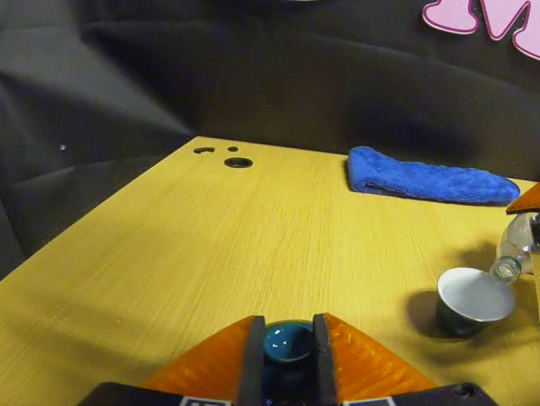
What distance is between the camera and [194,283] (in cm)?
29.4

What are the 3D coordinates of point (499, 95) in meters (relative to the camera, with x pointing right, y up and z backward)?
(0.492, 0.247, -0.508)

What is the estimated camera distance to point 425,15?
0.439m

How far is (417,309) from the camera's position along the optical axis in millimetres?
276

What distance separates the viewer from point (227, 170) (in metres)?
0.565

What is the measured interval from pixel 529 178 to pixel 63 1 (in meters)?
1.204

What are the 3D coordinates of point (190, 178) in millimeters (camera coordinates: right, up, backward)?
(-136, 45, -522)

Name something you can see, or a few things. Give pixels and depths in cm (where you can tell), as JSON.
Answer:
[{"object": "folded blue cloth", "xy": [431, 178], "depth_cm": 57.0}, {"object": "clear plastic water bottle", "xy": [513, 252]}, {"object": "pale wooden table", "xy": [202, 257], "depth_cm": 33.3}, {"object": "teacup", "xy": [473, 299], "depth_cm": 23.5}]

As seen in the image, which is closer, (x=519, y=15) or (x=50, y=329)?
(x=50, y=329)

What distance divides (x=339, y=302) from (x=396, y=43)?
51.8 cm

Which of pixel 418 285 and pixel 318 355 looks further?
pixel 418 285

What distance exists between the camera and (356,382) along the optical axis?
0.085m

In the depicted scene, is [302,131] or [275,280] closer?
[275,280]

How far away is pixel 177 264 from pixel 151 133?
17.77 inches

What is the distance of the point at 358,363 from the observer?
0.317 ft

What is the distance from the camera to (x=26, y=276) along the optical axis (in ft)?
0.824

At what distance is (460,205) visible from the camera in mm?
499

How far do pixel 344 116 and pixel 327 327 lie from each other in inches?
22.12
